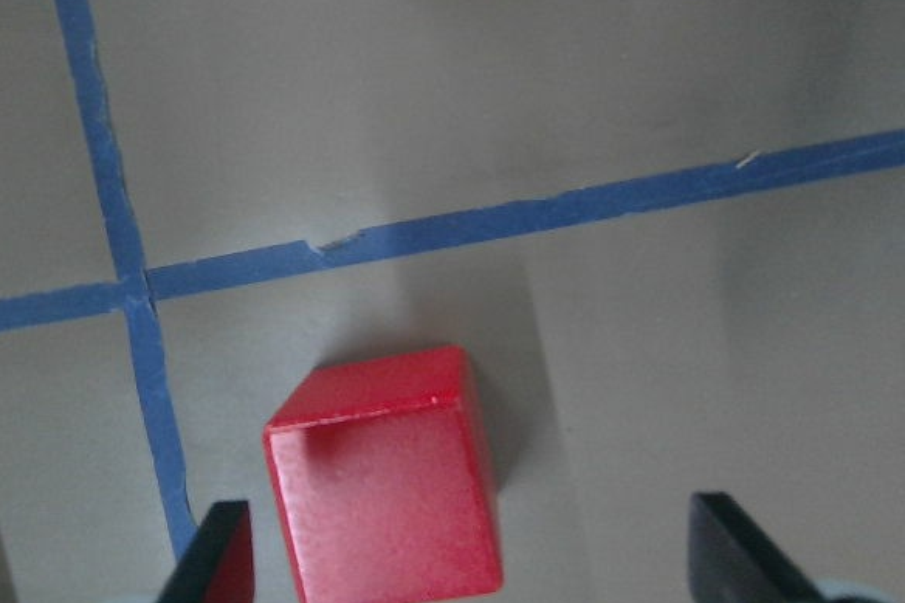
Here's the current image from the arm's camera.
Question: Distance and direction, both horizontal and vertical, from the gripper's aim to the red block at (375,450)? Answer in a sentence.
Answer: The alignment correction needed for the red block at (375,450) in the gripper's own frame is 0.020 metres to the left and 0.011 metres up.

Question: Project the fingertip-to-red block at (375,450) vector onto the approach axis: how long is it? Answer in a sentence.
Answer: Only counting the approach direction, the red block at (375,450) is forward of the fingertip plane by 0.009 metres.

